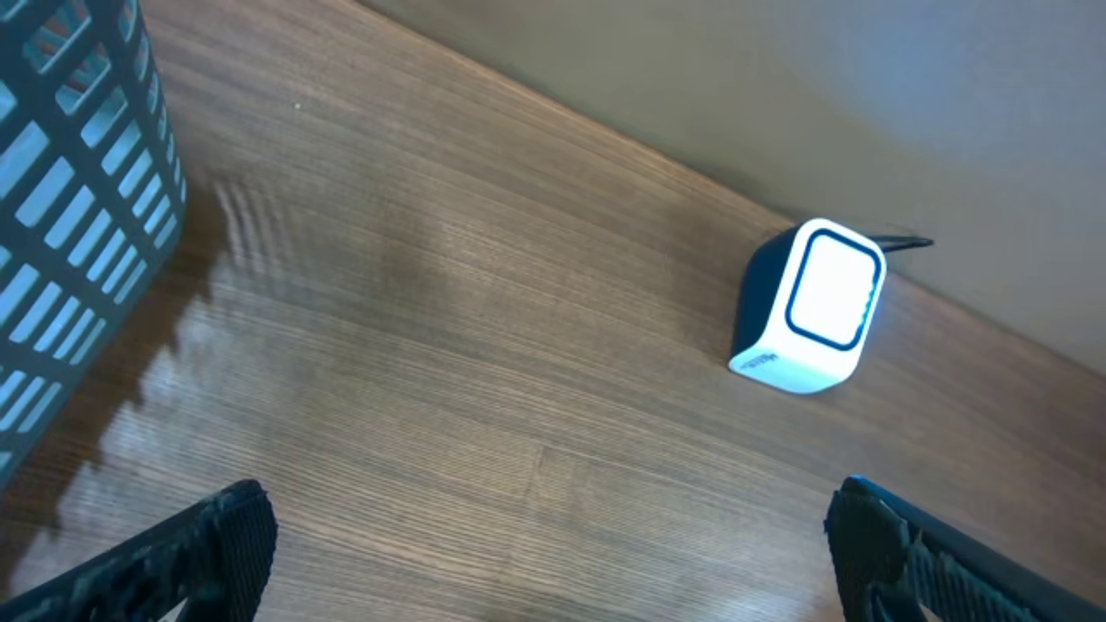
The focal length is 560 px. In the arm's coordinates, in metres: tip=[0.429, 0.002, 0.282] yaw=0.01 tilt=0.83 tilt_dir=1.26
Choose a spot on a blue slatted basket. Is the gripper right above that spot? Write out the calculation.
Blue slatted basket: at (78, 192)
Going straight down, the gripper lands at: (404, 499)
Error right in the image ≈ -0.148 m
Error up in the image ≈ 0.115 m
Image right, in the arm's axes = (cos(yaw), sin(yaw)) = (cos(0.01), sin(0.01)) = (1.000, 0.010)
Image up, in the arm's axes = (-sin(yaw), cos(yaw)) = (-0.010, 1.000)
Move = error right * image right + error up * image up = -0.148 * (1.000, 0.010) + 0.115 * (-0.010, 1.000) = (-0.149, 0.114) m
New position = tip + move = (0.429, 0.002) + (-0.149, 0.114) = (0.280, 0.116) m
Length of the move = sqrt((-0.149)^2 + 0.114^2) = 0.188 m
Lined up (within 0.02 m)? 0.188 >= 0.02, so no
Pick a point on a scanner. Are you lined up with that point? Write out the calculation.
Scanner: at (813, 308)
Going straight down, the gripper lands at: (404, 499)
Error right in the image ≈ 0.284 m
Error up in the image ≈ 0.139 m
Image right, in the arm's axes = (cos(yaw), sin(yaw)) = (cos(0.01), sin(0.01)) = (1.000, 0.010)
Image up, in the arm's axes = (-sin(yaw), cos(yaw)) = (-0.010, 1.000)
Move = error right * image right + error up * image up = 0.284 * (1.000, 0.010) + 0.139 * (-0.010, 1.000) = (0.283, 0.142) m
New position = tip + move = (0.429, 0.002) + (0.283, 0.142) = (0.712, 0.144) m
Length of the move = sqrt(0.283^2 + 0.142^2) = 0.317 m
Lined up (within 0.02 m)? 0.317 >= 0.02, so no
